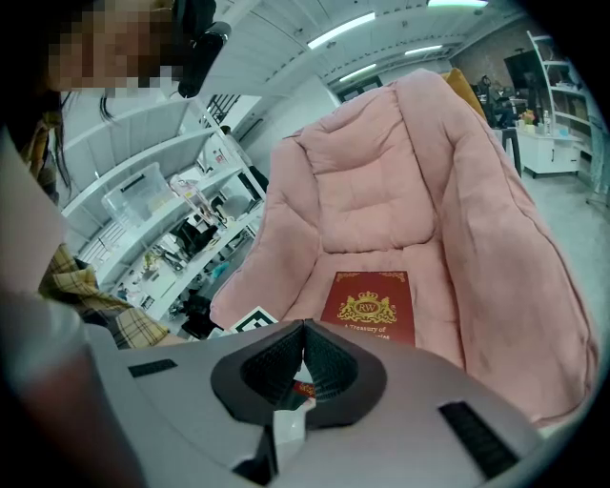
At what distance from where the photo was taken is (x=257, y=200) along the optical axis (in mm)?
1344

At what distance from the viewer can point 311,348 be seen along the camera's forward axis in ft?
0.308

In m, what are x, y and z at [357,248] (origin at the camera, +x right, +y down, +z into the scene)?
(0.165, 0.000, 0.439)

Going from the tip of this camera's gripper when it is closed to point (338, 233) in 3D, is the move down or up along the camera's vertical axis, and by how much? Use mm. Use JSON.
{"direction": "up", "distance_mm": 103}

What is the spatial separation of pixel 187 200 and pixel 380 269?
111.4 centimetres

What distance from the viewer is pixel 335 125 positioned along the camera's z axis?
1.245ft

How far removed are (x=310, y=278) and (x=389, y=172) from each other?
1.298 feet

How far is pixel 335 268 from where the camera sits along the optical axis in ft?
1.389

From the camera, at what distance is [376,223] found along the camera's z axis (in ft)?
1.317

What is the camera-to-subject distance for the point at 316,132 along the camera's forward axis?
0.424 m

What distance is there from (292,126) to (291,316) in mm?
4988

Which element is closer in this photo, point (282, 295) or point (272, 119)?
point (282, 295)

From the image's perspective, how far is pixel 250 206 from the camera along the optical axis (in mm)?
1291

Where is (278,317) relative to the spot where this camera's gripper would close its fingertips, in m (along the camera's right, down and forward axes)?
(-0.059, 0.120, 0.228)

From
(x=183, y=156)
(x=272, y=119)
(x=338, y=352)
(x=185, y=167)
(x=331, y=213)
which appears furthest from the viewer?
(x=272, y=119)

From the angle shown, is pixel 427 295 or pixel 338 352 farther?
pixel 427 295

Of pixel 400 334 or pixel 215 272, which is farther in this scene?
pixel 215 272

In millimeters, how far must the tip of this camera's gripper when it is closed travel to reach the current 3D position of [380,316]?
201

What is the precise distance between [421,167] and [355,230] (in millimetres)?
262

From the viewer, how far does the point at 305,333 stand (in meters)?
0.102

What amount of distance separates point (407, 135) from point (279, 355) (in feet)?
1.773

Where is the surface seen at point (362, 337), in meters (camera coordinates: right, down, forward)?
(0.036, 0.057, 0.079)

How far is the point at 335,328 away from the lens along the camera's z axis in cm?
9.5

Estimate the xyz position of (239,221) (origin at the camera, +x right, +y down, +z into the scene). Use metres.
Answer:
(-0.556, -0.225, 1.143)

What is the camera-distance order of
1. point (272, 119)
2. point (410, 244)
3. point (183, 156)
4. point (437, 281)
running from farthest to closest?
point (272, 119)
point (183, 156)
point (410, 244)
point (437, 281)

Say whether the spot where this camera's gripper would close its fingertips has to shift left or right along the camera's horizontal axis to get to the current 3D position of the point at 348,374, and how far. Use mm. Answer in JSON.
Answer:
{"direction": "right", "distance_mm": 29}

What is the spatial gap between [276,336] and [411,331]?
231mm
